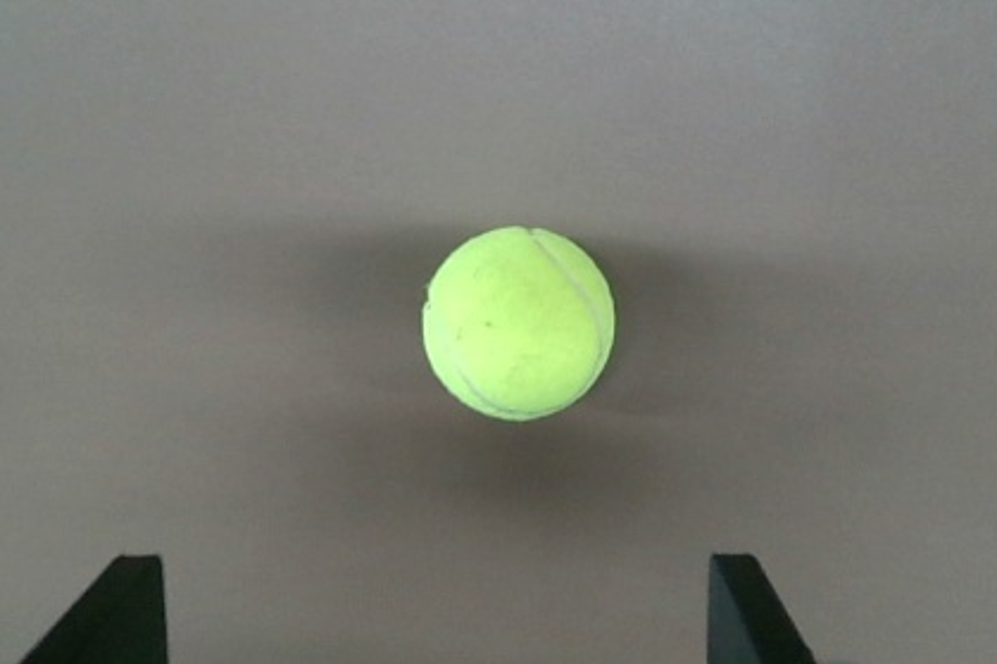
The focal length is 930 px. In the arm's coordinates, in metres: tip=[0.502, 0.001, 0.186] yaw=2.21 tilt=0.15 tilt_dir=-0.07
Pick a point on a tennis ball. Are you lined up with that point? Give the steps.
Tennis ball: at (519, 320)
Spot straight below the gripper: (505, 331)
Gap right in the image ≈ 0.004 m
Gap up in the image ≈ 0.003 m
Image right, in the arm's axes = (cos(yaw), sin(yaw)) = (cos(2.21), sin(2.21)) = (-0.597, 0.803)
Image up, in the arm's axes = (-sin(yaw), cos(yaw)) = (-0.803, -0.597)
Move = gap right × image right + gap up × image up = 0.004 × (-0.597, 0.803) + 0.003 × (-0.803, -0.597) = (-0.005, 0.001) m
New position = tip + move = (0.502, 0.001) + (-0.005, 0.001) = (0.497, 0.002) m
Distance to move = √((-0.005)² + 0.001²) = 0.005 m
Lined up (within 0.02 m)? 0.005 < 0.02, so yes
